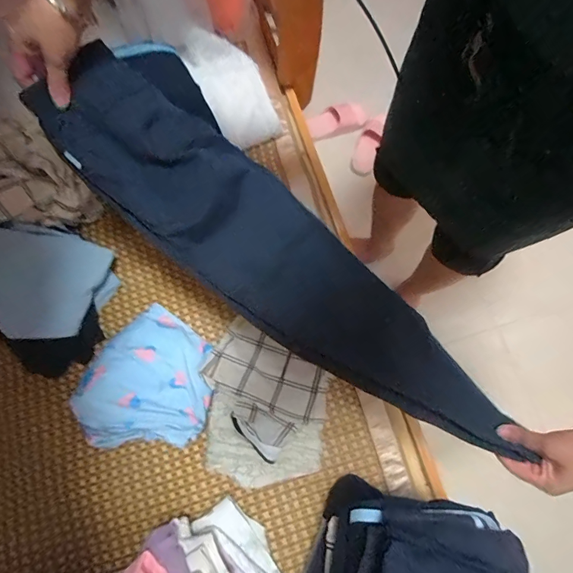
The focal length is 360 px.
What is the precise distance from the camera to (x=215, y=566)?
0.490m

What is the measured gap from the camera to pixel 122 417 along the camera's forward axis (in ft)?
1.937

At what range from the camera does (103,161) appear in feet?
1.472

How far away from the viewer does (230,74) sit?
0.807m

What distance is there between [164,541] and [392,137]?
28.91 inches

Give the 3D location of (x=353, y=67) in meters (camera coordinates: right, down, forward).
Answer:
(0.218, -0.708, 1.165)

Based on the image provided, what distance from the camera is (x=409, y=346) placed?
478 millimetres

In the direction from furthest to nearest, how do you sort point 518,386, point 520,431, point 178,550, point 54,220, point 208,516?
1. point 518,386
2. point 54,220
3. point 208,516
4. point 178,550
5. point 520,431

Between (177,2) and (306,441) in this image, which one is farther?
(177,2)

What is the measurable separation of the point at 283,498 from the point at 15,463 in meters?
0.464

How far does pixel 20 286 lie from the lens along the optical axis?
0.642 metres

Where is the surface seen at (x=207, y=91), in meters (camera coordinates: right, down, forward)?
(-0.177, -0.435, 0.802)

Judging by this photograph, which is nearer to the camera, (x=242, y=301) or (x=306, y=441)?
(x=242, y=301)

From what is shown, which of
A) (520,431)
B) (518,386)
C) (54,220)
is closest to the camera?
(520,431)

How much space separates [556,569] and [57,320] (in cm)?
157.7

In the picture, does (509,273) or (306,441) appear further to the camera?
(509,273)

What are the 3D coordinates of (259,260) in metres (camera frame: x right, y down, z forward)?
(-0.036, -0.035, 0.481)

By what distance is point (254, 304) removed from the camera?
47.0cm

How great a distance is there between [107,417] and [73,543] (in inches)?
8.76

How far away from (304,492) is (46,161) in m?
0.748

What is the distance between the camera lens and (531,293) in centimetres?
103.3

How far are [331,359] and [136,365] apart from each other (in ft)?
1.119

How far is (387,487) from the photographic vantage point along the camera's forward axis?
24.06 inches
